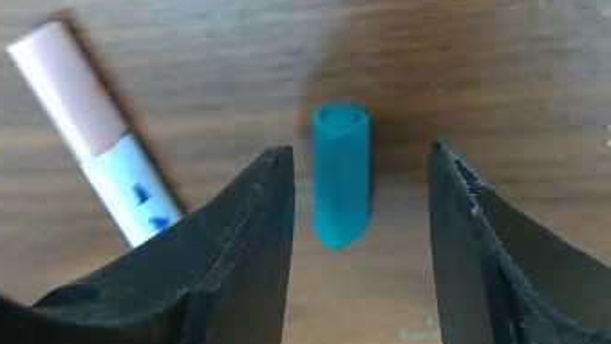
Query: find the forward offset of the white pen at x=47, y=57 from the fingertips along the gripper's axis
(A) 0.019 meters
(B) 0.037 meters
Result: A
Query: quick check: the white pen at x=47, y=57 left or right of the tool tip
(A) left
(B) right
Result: A
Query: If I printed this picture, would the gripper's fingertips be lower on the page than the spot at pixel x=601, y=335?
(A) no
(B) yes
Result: A
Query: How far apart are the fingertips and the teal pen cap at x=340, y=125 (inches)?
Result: 0.3 inches
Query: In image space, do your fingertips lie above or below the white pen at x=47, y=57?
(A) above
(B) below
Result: B
